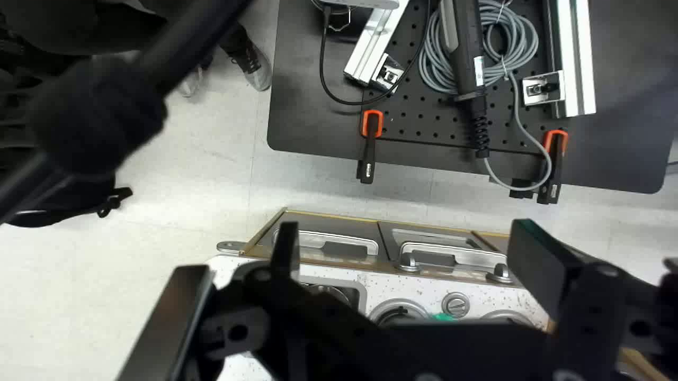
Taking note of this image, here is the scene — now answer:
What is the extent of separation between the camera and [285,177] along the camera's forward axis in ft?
4.370

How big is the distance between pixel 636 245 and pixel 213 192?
1.432 m

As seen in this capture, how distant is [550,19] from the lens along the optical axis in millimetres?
616

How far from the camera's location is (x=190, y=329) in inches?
3.55

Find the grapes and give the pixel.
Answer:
[443, 317]

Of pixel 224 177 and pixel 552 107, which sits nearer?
pixel 552 107

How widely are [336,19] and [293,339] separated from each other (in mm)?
636

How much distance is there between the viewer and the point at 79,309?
54.50 inches

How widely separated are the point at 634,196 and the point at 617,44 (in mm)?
806

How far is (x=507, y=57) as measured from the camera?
623 millimetres

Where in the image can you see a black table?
(318,122)

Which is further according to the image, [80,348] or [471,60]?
[80,348]

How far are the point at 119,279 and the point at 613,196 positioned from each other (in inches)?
66.57

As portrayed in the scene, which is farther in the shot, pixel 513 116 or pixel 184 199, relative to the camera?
pixel 184 199

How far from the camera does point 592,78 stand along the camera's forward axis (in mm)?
670

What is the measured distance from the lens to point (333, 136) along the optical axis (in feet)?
2.240

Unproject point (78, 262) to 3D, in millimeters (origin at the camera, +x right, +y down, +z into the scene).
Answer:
(-912, 251, 1363)

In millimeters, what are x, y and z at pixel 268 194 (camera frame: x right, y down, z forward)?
(-239, 13, 1337)

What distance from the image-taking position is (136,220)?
1345 millimetres
